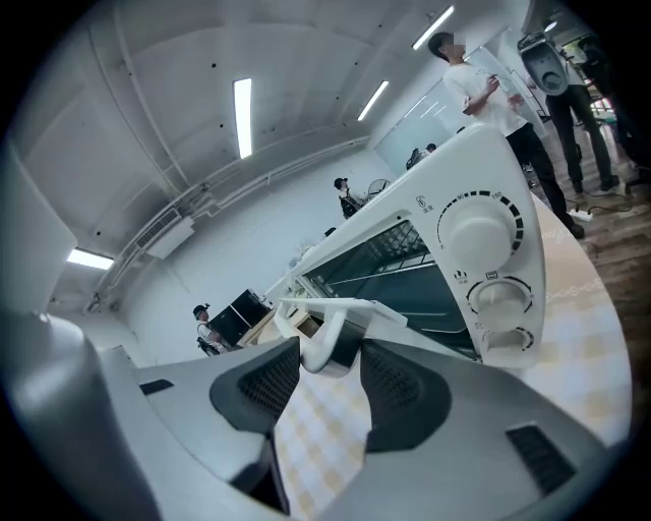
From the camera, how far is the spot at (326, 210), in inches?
From the lens, the spot at (326, 210) is about 159.5 inches away.
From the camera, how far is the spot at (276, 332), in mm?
The distance between the lens and the spot at (276, 332) is 1168 millimeters.
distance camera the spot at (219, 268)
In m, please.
In camera coordinates, the spot at (219, 268) has a depth of 2.873 meters.
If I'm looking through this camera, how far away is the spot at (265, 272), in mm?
The range from the camera to the spot at (265, 272) is 3244 millimeters.
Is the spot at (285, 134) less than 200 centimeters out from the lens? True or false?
False.
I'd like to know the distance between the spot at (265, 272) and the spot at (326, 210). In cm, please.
The actual distance between the spot at (265, 272) and the spot at (326, 210) is close to 224.1 centimeters.
